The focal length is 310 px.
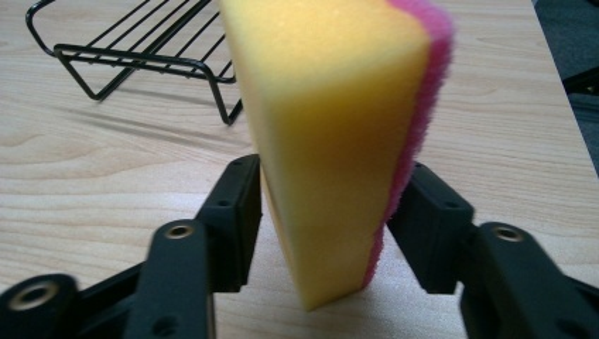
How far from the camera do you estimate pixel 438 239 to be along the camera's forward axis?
2.89 inches

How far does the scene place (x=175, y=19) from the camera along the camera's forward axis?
29.4cm

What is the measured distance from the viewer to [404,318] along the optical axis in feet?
0.39

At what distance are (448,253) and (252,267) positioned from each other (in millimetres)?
88

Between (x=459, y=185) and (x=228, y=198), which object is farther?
(x=459, y=185)

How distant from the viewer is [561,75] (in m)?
1.18

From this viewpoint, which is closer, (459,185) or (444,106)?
(459,185)

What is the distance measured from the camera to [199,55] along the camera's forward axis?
0.25 meters

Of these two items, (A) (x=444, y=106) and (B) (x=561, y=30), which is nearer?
(A) (x=444, y=106)

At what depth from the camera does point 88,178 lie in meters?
0.18

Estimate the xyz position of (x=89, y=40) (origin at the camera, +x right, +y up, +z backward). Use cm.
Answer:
(-19.3, 11.9, -28.1)

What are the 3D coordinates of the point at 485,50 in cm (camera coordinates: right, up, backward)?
(13.5, 8.7, -22.1)

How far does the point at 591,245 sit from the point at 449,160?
6.7cm

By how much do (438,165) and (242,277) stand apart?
126 millimetres

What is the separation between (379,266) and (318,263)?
0.05m

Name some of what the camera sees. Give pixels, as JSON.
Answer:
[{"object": "sponge", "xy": [339, 127]}]

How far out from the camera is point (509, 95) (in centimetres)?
19.1

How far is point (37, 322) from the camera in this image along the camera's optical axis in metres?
0.05
